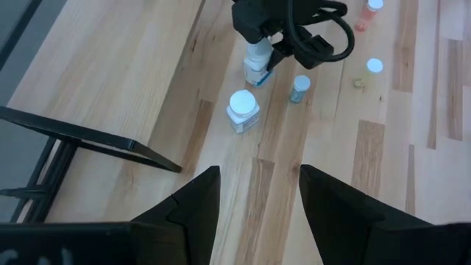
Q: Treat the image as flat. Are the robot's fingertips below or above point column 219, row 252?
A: Above
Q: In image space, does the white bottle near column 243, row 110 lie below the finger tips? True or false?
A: False
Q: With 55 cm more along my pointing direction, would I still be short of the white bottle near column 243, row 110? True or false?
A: False
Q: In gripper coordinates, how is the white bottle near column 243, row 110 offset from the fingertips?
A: Left: 0.3 cm, down: 3.2 cm and forward: 25.3 cm
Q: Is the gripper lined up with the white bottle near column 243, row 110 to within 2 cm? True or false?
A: False
